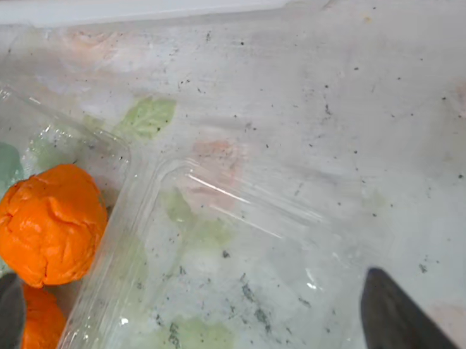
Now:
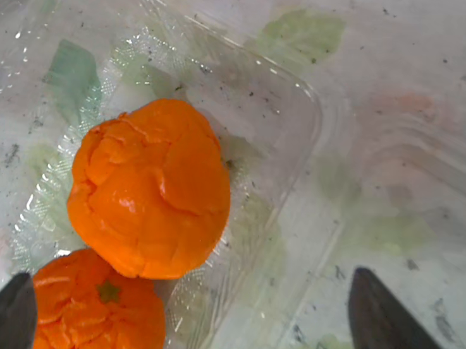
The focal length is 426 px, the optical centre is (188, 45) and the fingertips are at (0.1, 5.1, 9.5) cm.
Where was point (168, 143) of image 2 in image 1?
[61, 184]
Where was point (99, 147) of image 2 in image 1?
[16, 193]
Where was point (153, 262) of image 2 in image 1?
[51, 263]
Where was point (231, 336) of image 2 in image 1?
[113, 331]
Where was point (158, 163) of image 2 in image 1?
[52, 194]
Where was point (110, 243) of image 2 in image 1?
[22, 256]
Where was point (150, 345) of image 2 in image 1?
[47, 334]
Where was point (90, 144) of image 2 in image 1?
[10, 193]
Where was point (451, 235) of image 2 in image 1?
[247, 229]
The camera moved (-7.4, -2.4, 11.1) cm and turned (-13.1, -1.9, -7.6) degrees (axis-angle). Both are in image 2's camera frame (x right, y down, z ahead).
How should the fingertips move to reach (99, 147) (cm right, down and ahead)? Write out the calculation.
Same point in image 1: (16, 193)
Lens distortion: small
Without the rotation = (16, 193) rotated by (13.1, 1.9, 7.6) degrees = (29, 68)
Parallax in y = 68 - 147 = -79 px
Pixels from centre = 68 - 45 = 23 px
Depth = (focal length * move down - pixels from centre * move ahead) / parallax = (426 * (-2.4) - 23 * 11.1) / (-79) = (-1022.4 - 255.3) / (-79) = -1277.7 / (-79) = 16.2 cm
Right of the camera ~ -3.4 cm
Down from the camera ~ 3.6 cm
Offset = (right, down, depth) - fingertips = (-3.4, 3.6, 16.2) - (0.1, 5.1, 9.5) = (-3.5, -1.5, 6.7) cm
Between the fingers? no
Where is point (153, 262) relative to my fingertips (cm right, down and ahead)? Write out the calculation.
Same point in image 1: (51, 263)
Lens distortion: small
Without the rotation = (51, 263) rotated by (13.1, 1.9, 7.6) degrees = (57, 133)
Parallax in y = 133 - 262 = -129 px
Pixels from centre = 133 - 45 = 88 px
Depth = (focal length * move down - pixels from centre * move ahead) / parallax = (426 * (-2.4) - 88 * 11.1) / (-129) = (-1022.4 - 976.8) / (-129) = -1999.2 / (-129) = 15.5 cm
Right of the camera ~ -1.3 cm
Down from the camera ~ 7.4 cm
Offset = (right, down, depth) - fingertips = (-1.3, 7.4, 15.5) - (0.1, 5.1, 9.5) = (-1.4, 2.3, 6.0) cm
Between the fingers? no
